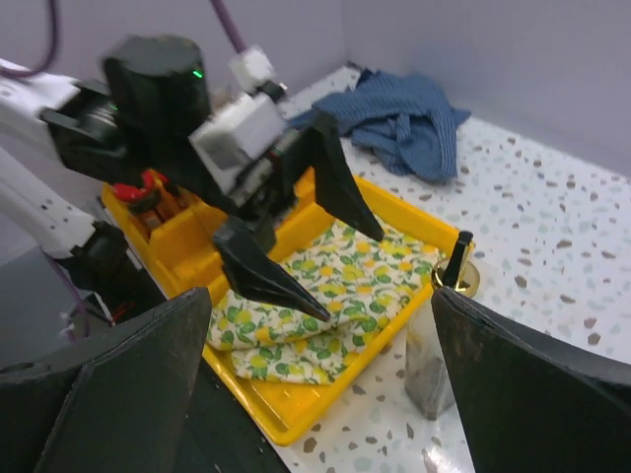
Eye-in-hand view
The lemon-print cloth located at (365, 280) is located 419 millimeters from the end effector's fingertips.
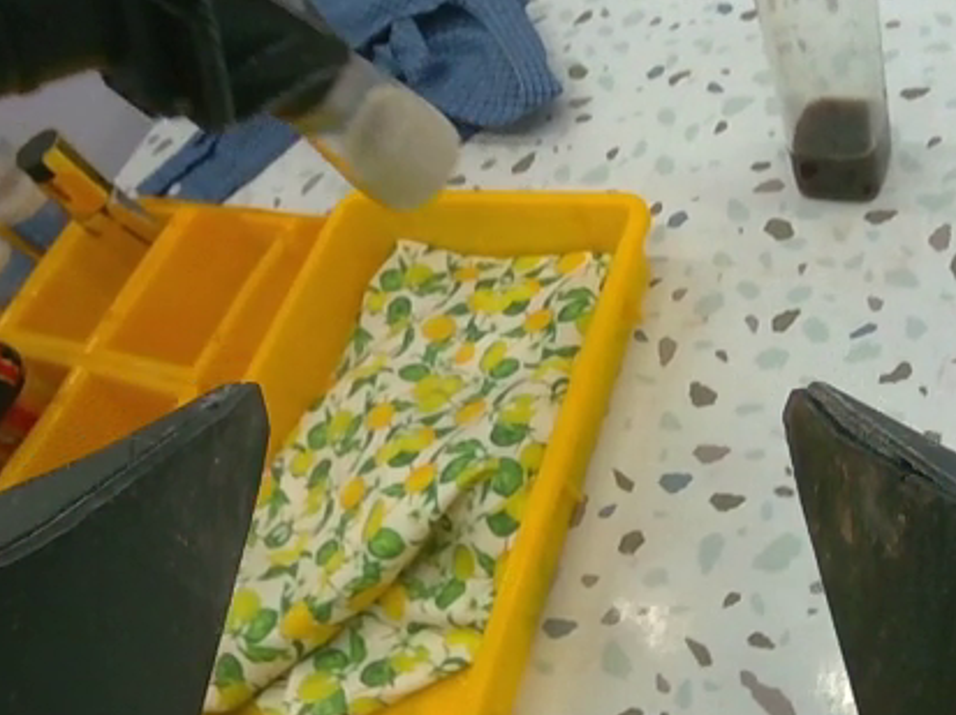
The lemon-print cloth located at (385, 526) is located 375 millimeters from the end effector's fingertips.
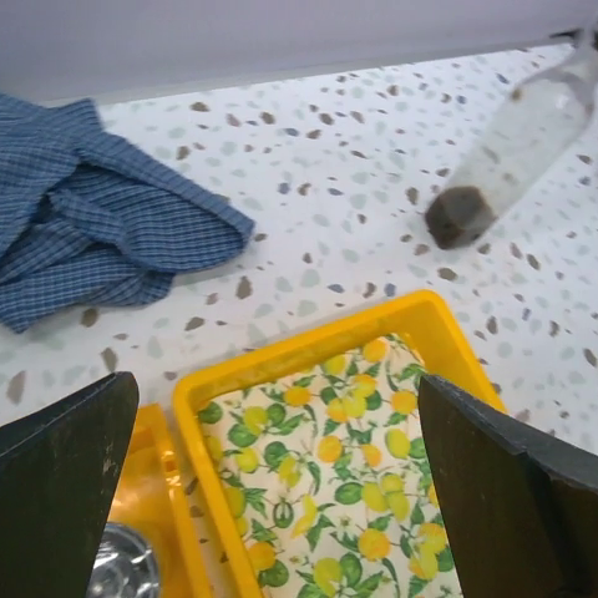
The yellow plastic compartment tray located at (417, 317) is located 313 millimeters from the end effector's fingertips.
